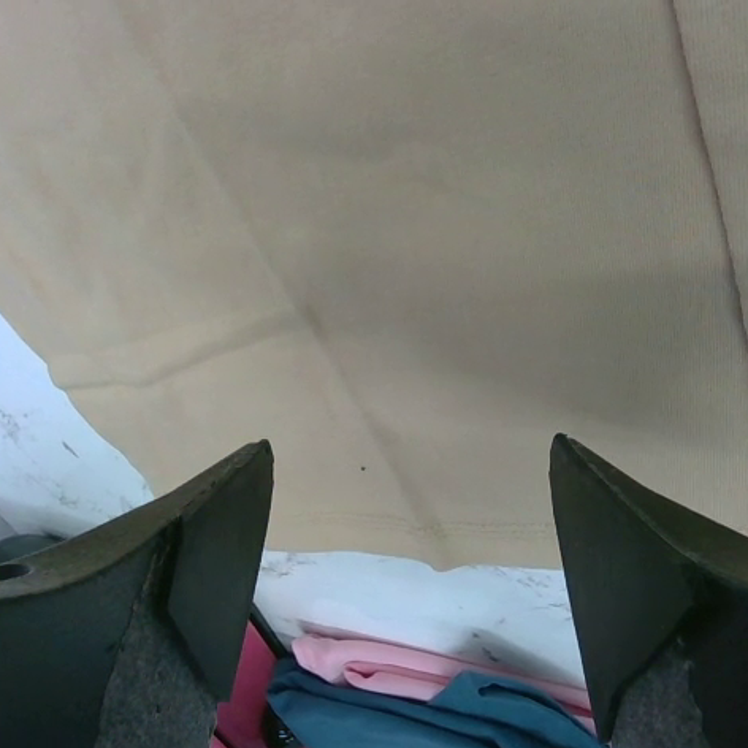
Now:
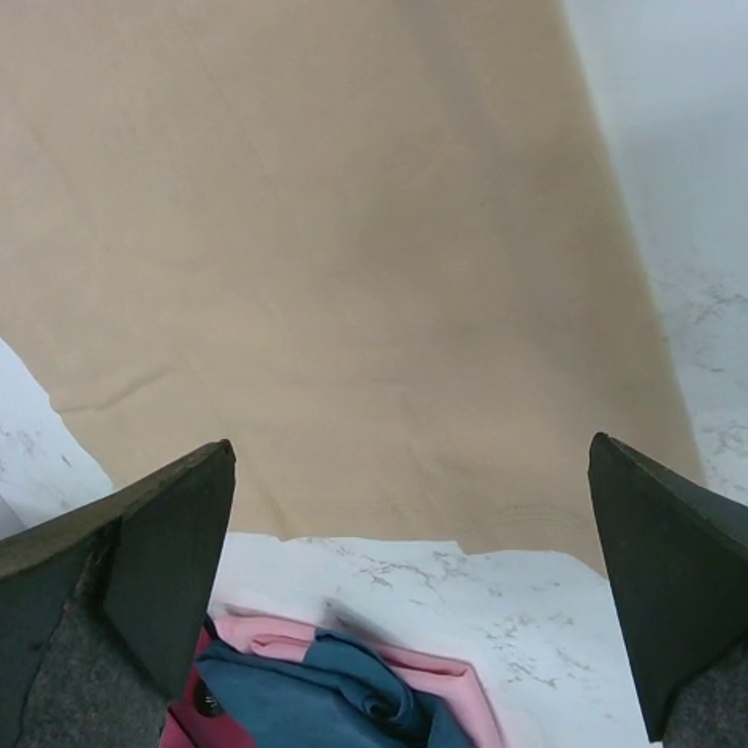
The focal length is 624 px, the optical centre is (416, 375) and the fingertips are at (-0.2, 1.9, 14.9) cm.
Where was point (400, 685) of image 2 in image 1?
[587, 739]
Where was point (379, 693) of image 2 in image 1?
out of view
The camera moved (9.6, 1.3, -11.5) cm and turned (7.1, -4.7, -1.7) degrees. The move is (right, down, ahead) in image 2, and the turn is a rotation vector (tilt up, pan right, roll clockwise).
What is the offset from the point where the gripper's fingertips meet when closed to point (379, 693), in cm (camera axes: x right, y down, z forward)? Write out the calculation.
Match in image 1: out of view, so can't triangulate
Estimated depth ≈ 35.3 cm
Right of the camera ≈ -2.1 cm
Down from the camera ≈ 18.2 cm
Offset = (right, down, depth) − fingertips = (-2.1, 18.2, 35.3) − (-0.2, 1.9, 14.9) = (-1.9, 16.3, 20.4) cm
Between the fingers? no
